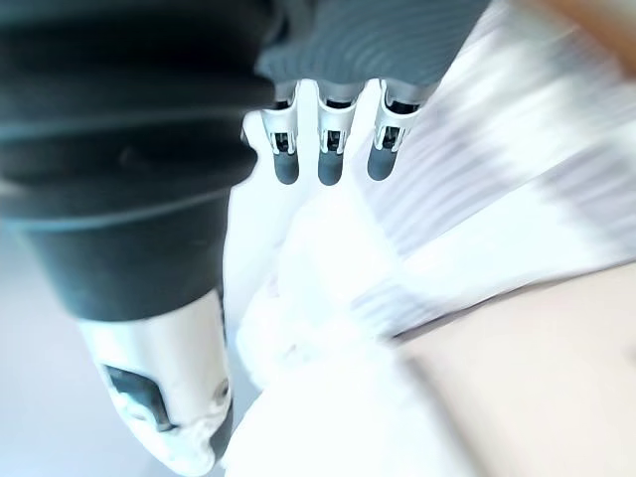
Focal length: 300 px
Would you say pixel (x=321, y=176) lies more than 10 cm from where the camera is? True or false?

True.

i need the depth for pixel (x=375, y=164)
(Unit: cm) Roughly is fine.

It's roughly 17 cm from the lens.

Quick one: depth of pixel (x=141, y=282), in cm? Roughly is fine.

Close to 6 cm.

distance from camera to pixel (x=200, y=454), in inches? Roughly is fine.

Depth: 4 in.

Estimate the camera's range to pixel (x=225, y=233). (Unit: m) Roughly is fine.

Somewhere near 0.07 m.

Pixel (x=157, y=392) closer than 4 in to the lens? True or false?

True.

